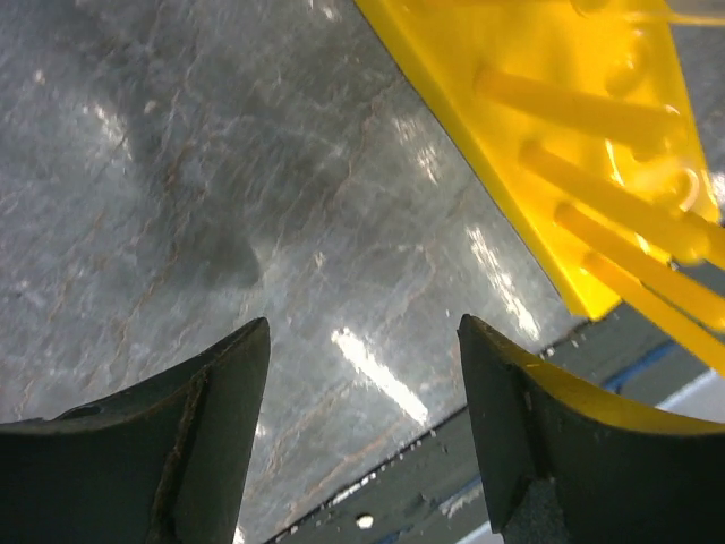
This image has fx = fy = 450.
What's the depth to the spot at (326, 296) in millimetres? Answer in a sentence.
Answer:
The estimated depth of the spot at (326, 296) from the camera is 176 millimeters.
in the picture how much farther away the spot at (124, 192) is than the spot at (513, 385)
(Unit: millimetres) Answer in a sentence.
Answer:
The front-to-back separation from the spot at (513, 385) back to the spot at (124, 192) is 39 millimeters.
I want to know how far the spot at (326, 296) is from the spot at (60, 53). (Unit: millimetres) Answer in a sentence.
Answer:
The straight-line distance between the spot at (326, 296) and the spot at (60, 53) is 110 millimeters.
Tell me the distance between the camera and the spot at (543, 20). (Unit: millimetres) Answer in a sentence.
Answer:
The distance between the camera and the spot at (543, 20) comes out to 132 millimeters.
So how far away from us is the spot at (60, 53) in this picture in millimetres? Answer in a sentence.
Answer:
In camera coordinates, the spot at (60, 53) has a depth of 113 millimeters.
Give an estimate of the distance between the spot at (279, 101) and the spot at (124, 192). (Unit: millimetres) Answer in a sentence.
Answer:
The Euclidean distance from the spot at (279, 101) to the spot at (124, 192) measures 55 millimeters.
